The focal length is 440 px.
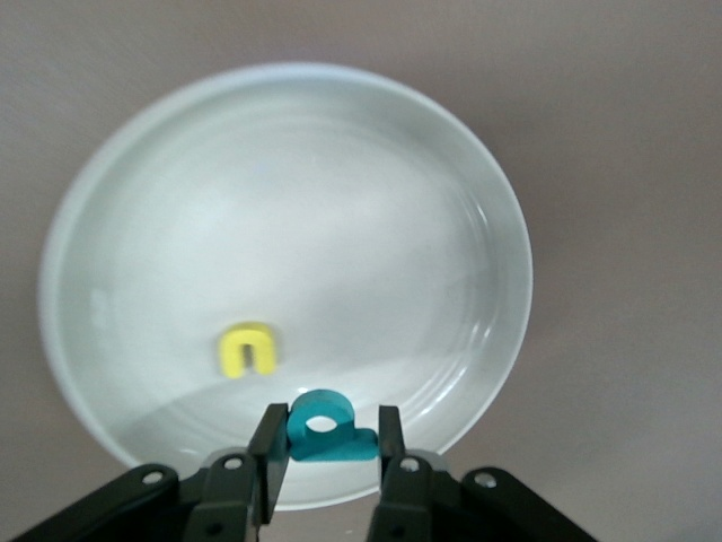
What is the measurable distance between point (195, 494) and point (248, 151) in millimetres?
120

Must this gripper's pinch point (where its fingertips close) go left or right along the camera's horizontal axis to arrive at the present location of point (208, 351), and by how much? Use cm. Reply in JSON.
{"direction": "left", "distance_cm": 5.9}

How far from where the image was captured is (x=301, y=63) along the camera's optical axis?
6.64 inches

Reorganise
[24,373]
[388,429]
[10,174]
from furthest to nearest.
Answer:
[24,373], [10,174], [388,429]

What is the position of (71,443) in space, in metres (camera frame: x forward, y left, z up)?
(0.204, 0.138, -0.081)

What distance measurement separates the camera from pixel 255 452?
0.124m

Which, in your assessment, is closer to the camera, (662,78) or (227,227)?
(227,227)

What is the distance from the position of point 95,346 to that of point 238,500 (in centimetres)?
11.5

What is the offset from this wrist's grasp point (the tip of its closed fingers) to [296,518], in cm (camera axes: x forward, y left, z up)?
(8.6, 2.8, -8.2)

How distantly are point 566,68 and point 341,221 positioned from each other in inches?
4.86

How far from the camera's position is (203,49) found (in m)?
0.163

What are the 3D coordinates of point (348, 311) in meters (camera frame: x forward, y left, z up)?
(0.205, 0.007, -0.018)

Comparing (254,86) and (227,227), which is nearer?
(254,86)

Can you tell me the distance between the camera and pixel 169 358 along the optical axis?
0.192m

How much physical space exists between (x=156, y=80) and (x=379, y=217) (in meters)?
0.102

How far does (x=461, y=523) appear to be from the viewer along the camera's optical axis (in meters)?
0.104

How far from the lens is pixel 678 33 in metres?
0.201

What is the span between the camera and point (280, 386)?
0.210 metres

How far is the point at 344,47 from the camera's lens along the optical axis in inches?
6.82

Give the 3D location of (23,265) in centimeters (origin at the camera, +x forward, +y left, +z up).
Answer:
(17.4, 13.7, 0.3)

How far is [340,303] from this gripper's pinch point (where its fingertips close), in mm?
60

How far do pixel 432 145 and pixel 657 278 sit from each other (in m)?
0.165

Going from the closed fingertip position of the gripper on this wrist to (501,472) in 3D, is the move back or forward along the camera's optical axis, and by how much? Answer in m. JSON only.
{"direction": "back", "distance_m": 0.054}

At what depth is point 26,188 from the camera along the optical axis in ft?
0.543

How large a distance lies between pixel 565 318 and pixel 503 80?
0.431ft

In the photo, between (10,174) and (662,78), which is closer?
(10,174)

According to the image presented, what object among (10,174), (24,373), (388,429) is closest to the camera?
(388,429)
